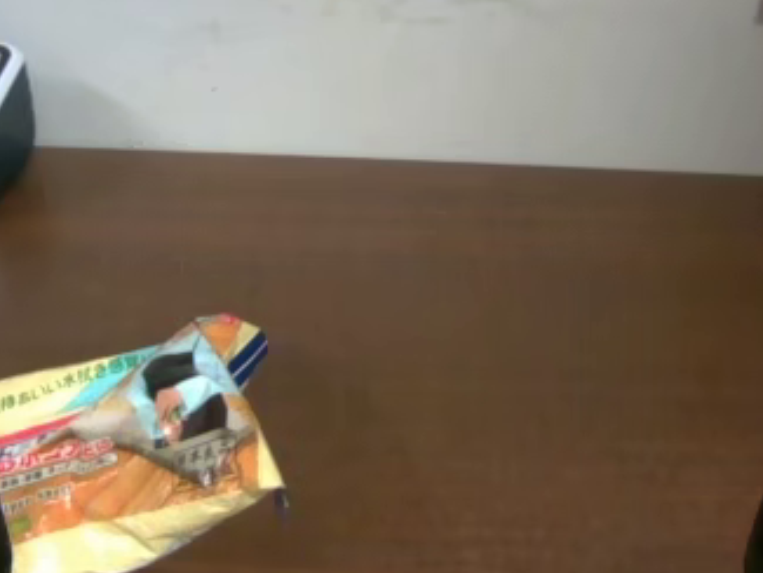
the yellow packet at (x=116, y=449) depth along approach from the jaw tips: 13.9 centimetres
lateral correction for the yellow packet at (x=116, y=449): left
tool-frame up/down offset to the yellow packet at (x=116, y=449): 10.2 centimetres down
